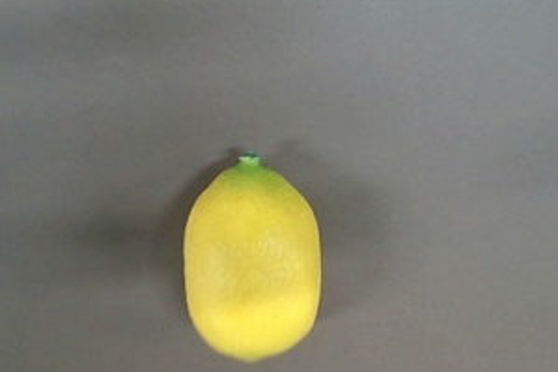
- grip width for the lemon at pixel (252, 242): 0.06 m.
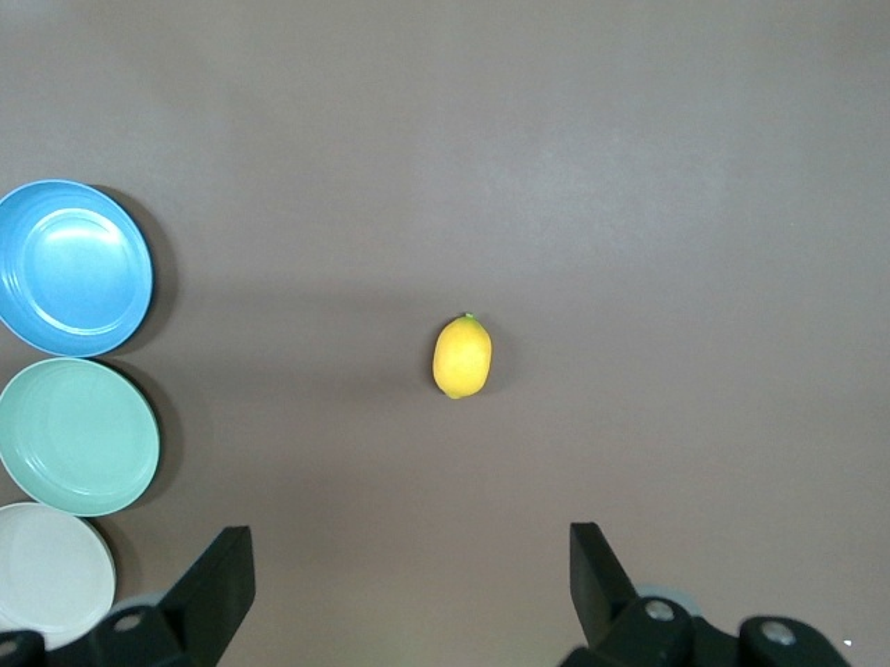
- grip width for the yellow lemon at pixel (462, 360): 0.06 m.
